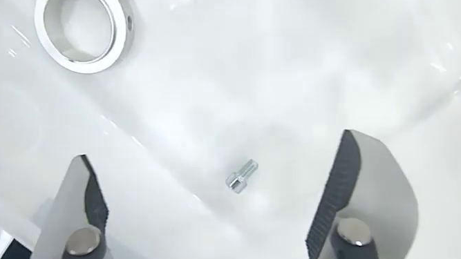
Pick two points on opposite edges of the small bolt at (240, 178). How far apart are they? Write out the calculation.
Real size ≈ 2.4 cm
Edges: (230, 188), (257, 162)
Size in pixels = √((257 − 230)² + (188 − 162)²) = 37 px
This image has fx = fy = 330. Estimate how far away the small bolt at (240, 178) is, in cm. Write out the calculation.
Distance from the camera = focal length × real size ÷ size in pixels = 330 × 2.4 ÷ 37 = 21.4 cm
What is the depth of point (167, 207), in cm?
21.8
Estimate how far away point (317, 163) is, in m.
0.20
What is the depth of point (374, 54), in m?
0.18
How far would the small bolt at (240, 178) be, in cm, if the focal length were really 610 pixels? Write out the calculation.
Distance from the camera = focal length × real size ÷ size in pixels = 610 × 2.4 ÷ 37 = 39.6 cm
